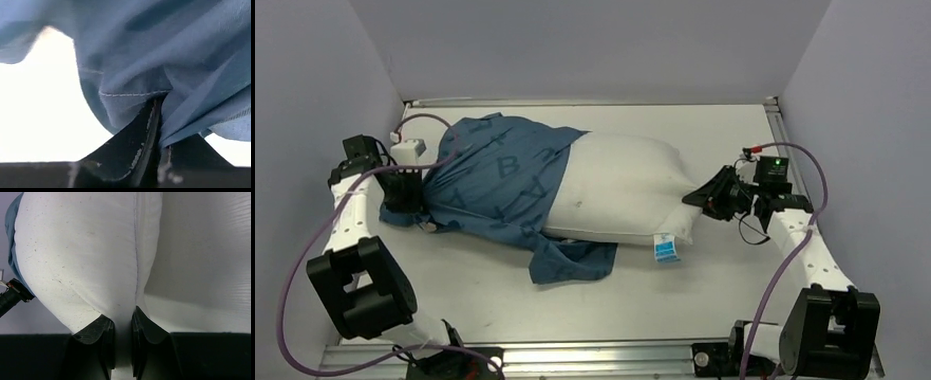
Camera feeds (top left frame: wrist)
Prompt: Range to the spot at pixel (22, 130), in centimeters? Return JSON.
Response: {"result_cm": 28.2}

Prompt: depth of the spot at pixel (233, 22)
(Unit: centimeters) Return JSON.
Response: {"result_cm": 13.6}

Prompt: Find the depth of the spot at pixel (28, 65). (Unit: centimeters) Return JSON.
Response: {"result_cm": 25.7}

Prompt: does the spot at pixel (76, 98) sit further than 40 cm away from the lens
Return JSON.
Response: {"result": false}

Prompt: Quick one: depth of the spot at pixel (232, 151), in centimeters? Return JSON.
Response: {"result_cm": 28.4}

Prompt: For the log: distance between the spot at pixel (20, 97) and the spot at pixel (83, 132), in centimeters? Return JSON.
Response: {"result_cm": 5.6}

